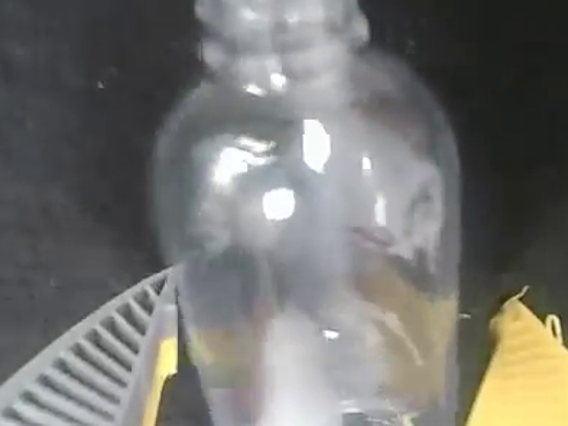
Operator: So how far away from us is the spot at pixel [474, 260] in this picture (millimetres)? Roughly is fine. Answer in a sentence.
Robot: From the lens, the spot at pixel [474, 260] is about 135 millimeters away.
Operator: Checking: how far is the spot at pixel [561, 205] from my camera right now (millimetres)? Roughly is fine. Answer in a sentence.
Robot: The distance between the lens and the spot at pixel [561, 205] is 132 millimeters.
Operator: Give me the range from the camera to the spot at pixel [281, 54]. [millimetres] Roughly is fine. Answer in a sentence.
Robot: The spot at pixel [281, 54] has a depth from the camera of 97 millimeters.
Operator: Which would the camera see as farther away: the spot at pixel [127, 28] or the spot at pixel [3, 344]? Answer in a sentence.
Robot: Comparing the spot at pixel [3, 344] and the spot at pixel [127, 28], the more distant object is the spot at pixel [3, 344].
Operator: Work out how far the spot at pixel [80, 231] is from the camera's viewpoint. [millimetres] Roughly is fine. Answer in a sentence.
Robot: The spot at pixel [80, 231] sits 117 millimeters from the camera.
